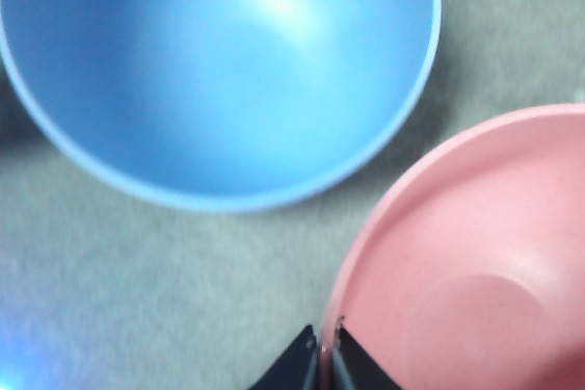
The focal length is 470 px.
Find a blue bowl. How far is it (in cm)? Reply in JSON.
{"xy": [213, 94], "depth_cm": 22.0}
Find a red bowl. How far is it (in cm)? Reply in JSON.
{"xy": [503, 302], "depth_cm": 18.0}
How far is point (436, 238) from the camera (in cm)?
17.1
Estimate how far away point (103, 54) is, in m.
0.186
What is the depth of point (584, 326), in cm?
17.1
